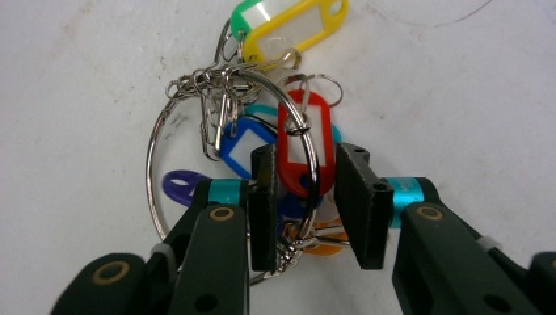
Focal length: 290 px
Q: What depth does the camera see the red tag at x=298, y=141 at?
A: 0.090 metres
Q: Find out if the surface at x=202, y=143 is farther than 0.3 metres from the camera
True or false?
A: false
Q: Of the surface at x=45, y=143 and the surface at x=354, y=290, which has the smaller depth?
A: the surface at x=354, y=290
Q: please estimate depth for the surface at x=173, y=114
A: 0.142 metres
